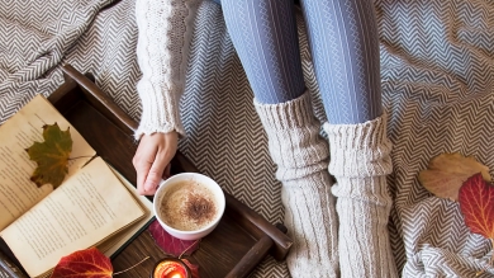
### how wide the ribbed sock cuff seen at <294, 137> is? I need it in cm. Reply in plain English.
A grasp on the ribbed sock cuff seen at <294, 137> requires a jaw opening of about 7.6 cm.

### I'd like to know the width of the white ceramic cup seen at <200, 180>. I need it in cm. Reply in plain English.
The breadth of the white ceramic cup seen at <200, 180> is about 9.8 cm.

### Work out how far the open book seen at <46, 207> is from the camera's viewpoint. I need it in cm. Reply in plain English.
The depth of the open book seen at <46, 207> is 120.4 cm.

